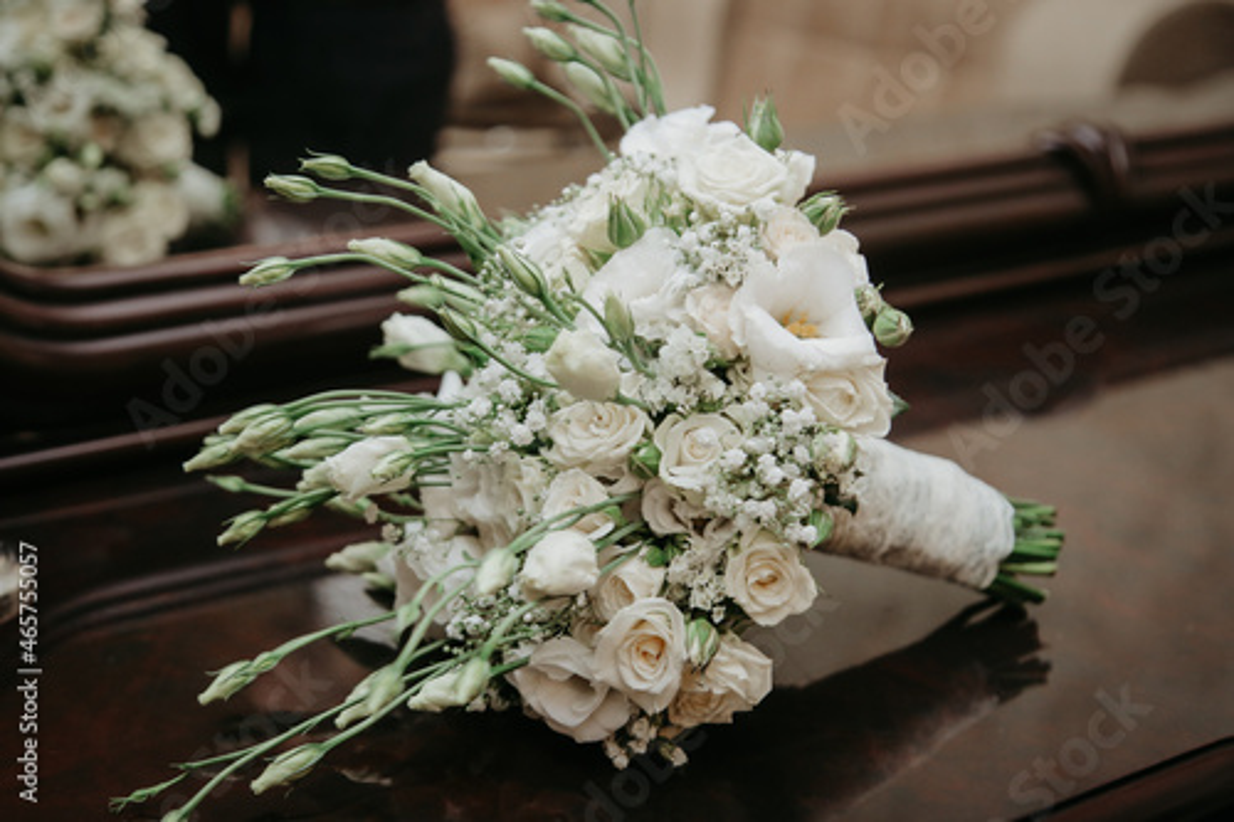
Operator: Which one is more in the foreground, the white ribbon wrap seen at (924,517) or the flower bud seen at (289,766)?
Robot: the flower bud
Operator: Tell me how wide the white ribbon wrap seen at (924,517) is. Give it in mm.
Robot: ~51 mm
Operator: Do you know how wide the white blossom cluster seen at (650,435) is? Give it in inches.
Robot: ~9.7 in
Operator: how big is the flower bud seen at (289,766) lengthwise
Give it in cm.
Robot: ~2.9 cm
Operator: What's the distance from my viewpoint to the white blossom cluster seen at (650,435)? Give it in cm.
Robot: ~82.1 cm
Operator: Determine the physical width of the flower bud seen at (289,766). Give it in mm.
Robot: ~10 mm
